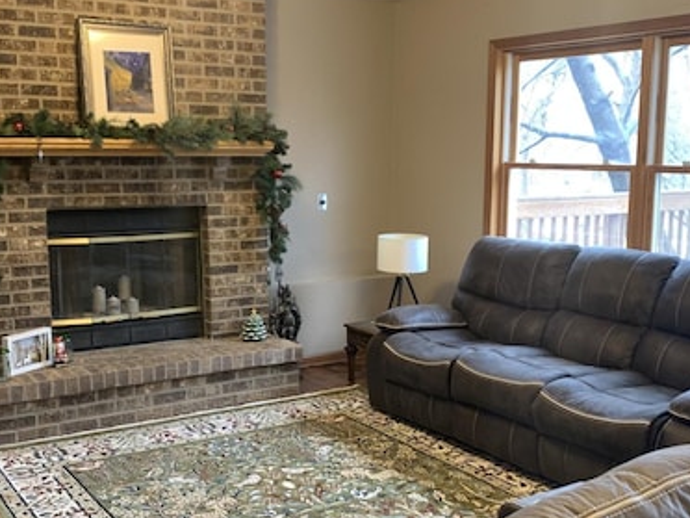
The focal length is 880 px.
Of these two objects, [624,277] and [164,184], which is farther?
[164,184]

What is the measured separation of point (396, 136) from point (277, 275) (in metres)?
1.45

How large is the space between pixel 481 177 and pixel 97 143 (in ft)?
8.22

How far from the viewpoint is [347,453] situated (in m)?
4.39

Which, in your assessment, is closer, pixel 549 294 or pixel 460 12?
pixel 549 294

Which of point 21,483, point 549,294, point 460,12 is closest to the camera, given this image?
point 21,483

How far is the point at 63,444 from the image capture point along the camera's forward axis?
14.9 feet

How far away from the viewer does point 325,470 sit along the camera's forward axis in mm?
4156

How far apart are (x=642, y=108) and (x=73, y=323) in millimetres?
3483

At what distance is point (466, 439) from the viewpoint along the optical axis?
444cm

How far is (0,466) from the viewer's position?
4.21 meters

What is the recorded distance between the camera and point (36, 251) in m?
4.92

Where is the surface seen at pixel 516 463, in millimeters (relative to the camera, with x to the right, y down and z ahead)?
(821, 978, 4166)

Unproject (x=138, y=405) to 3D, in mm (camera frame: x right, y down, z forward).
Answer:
(-1184, 840, 4957)

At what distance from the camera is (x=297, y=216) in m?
6.31

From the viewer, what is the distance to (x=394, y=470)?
4.18m

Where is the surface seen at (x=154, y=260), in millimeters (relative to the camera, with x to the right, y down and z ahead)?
(-1202, 14, 5528)

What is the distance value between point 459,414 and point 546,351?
0.61m

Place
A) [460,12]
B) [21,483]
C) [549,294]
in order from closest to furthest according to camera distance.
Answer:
[21,483] → [549,294] → [460,12]

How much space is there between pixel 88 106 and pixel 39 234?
0.78 meters

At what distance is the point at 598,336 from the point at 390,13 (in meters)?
3.18

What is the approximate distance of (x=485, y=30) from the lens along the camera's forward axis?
5800mm
